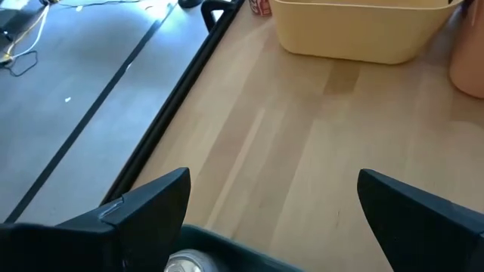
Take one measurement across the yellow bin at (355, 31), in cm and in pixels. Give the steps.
True size ≈ 23.8 cm
Edges: (277, 32), (435, 32)
Size in pixels = 435 − 277 = 158 px
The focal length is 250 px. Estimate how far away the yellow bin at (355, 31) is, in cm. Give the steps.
Distance from the camera = focal length × true size / size in pixels = 250 × 23.8 / 158 = 37.7 cm
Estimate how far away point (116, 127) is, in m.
1.706
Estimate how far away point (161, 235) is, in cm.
8.1
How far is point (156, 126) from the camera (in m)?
0.441
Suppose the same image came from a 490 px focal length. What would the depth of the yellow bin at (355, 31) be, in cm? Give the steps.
Distance from the camera = focal length × true size / size in pixels = 490 × 23.8 / 158 = 73.8 cm
